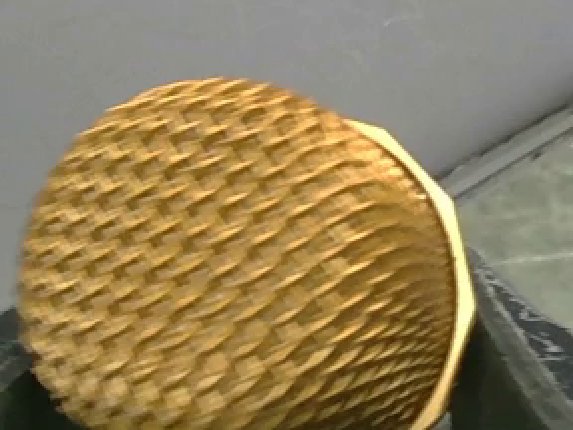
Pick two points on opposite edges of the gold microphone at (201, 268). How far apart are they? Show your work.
Actual size ~ 5.2 cm
Endpoints: (42, 191), (450, 389)
Apparent size = sqrt((450 - 42)**2 + (389 - 191)**2) = 454 px
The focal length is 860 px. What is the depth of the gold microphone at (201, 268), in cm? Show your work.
Depth = focal length * actual size / apparent size = 860 * 5.2 / 454 = 9.9 cm
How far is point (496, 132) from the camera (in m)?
0.740
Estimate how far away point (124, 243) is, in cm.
9.4
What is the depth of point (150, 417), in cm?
9.0
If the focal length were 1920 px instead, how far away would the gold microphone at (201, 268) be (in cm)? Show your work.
Depth = focal length * actual size / apparent size = 1920 * 5.2 / 454 = 22.0 cm
